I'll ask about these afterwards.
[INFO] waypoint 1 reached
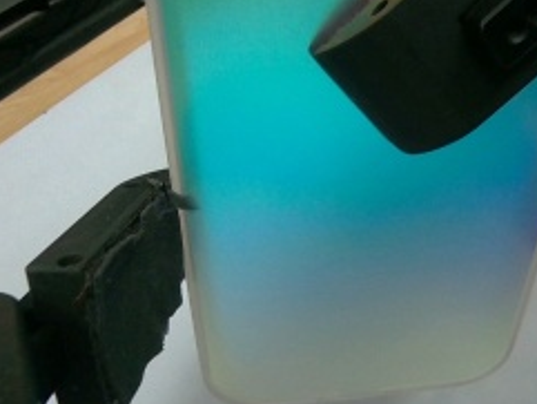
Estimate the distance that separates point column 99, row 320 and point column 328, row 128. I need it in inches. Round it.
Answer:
2 inches
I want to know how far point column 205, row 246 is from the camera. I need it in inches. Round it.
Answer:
4 inches
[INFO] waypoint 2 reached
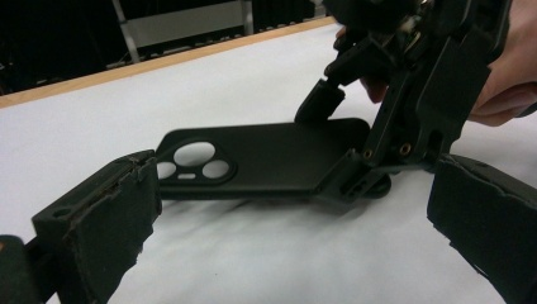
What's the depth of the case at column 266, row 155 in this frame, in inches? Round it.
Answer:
8 inches
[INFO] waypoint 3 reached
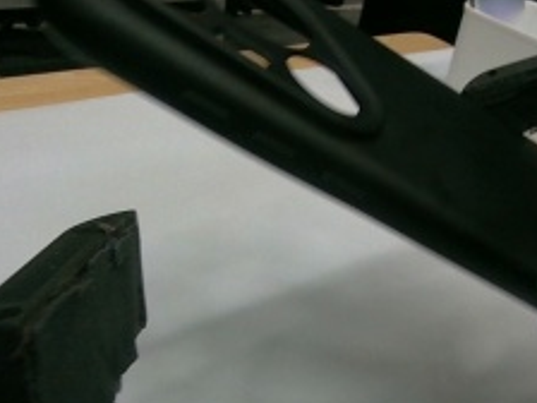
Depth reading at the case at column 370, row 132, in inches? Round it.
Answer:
4 inches
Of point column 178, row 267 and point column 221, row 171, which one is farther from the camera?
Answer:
Point column 221, row 171
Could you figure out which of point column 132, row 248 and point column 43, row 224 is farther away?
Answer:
Point column 43, row 224
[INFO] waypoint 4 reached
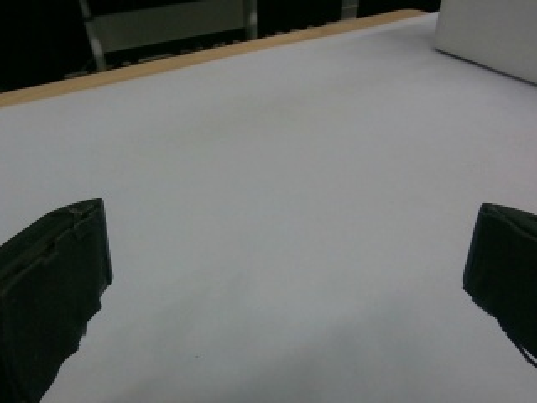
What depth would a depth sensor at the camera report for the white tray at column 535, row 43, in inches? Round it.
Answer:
14 inches
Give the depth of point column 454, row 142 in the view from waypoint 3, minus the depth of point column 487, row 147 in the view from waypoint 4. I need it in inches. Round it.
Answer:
-6 inches
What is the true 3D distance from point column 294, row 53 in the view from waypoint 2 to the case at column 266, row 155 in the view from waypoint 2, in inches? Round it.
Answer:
11 inches
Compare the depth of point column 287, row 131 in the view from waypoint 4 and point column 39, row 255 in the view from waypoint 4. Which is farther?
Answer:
Point column 287, row 131 in the view from waypoint 4
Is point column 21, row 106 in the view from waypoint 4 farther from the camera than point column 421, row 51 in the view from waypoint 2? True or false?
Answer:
True
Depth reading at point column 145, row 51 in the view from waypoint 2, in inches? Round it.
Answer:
64 inches
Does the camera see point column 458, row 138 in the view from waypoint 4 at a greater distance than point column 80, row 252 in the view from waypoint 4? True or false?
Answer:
True
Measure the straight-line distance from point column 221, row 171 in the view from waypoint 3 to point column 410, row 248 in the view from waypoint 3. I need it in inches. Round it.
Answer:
5 inches
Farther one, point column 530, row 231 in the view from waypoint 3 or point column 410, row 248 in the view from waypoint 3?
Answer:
Point column 410, row 248 in the view from waypoint 3
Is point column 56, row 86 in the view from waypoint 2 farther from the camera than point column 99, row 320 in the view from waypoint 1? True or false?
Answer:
True
